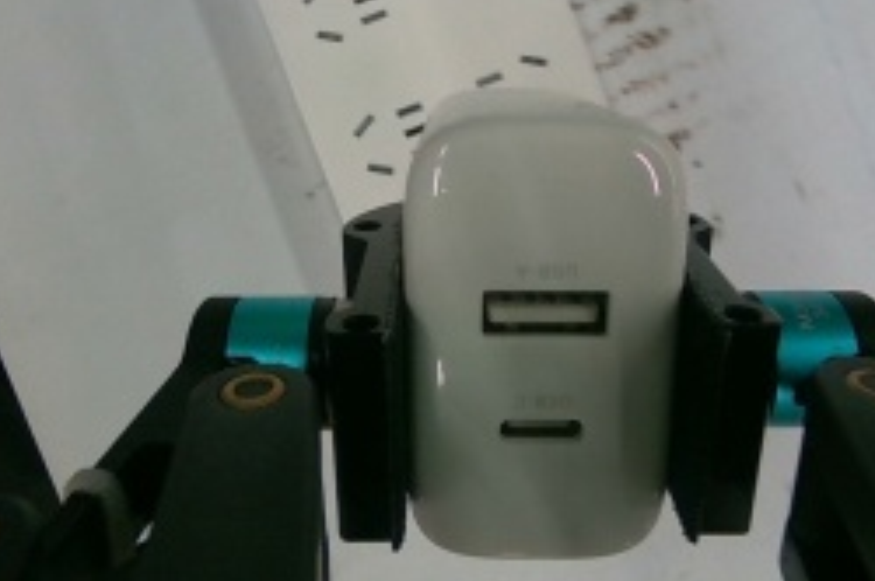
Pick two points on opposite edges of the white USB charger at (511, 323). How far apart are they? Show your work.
Real span ≈ 3.0 cm
Edge pixels: (411, 323), (673, 323)
Span in the image = 673 - 411 = 262 px
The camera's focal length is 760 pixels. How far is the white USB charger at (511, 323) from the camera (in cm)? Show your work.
Depth = focal length * real span / span in the image = 760 * 3.0 / 262 = 8.7 cm
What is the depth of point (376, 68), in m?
0.23
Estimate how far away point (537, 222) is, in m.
0.08
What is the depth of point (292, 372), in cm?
7.5
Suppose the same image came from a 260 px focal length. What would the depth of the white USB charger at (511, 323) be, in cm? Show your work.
Depth = focal length * real span / span in the image = 260 * 3.0 / 262 = 3.0 cm
